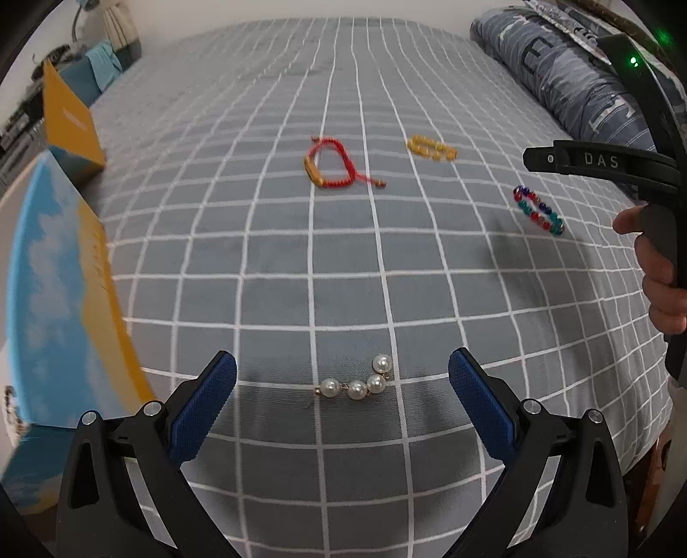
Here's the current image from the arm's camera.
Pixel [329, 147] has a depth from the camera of 0.254 meters.
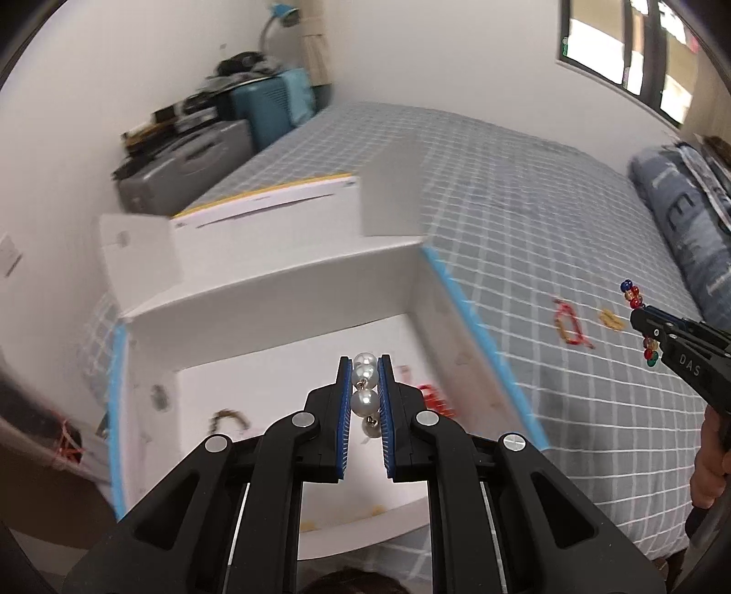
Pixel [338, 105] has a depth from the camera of 1.015 meters.
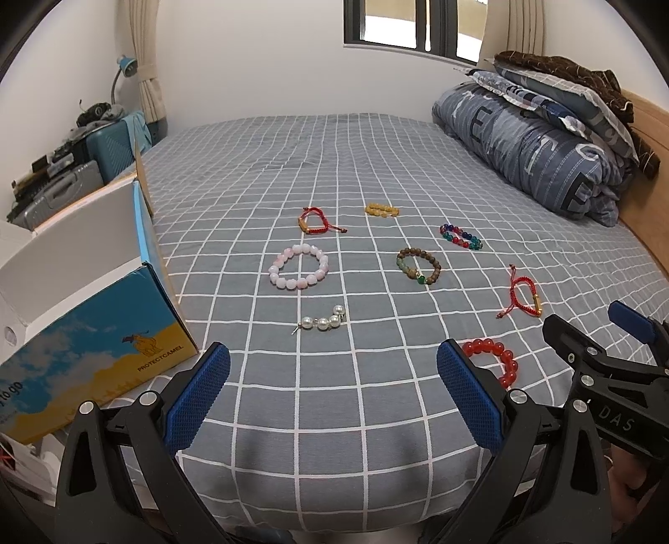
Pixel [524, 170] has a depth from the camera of 0.573 meters.
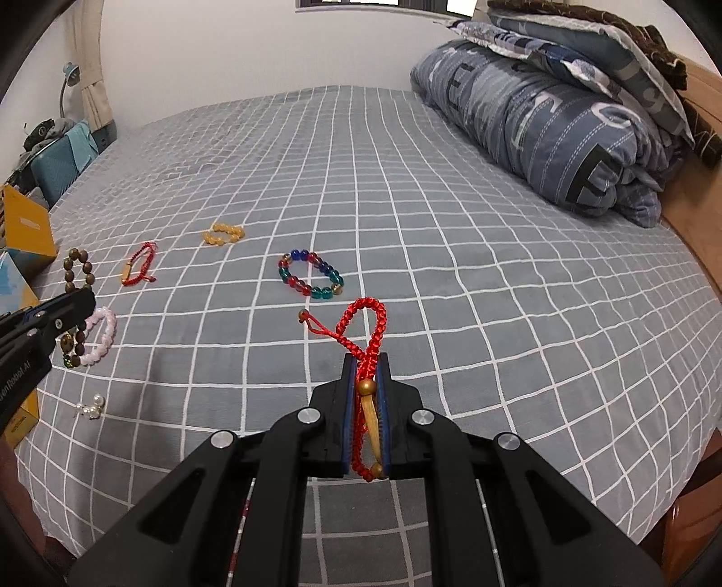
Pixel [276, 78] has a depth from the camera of 0.810 meters.
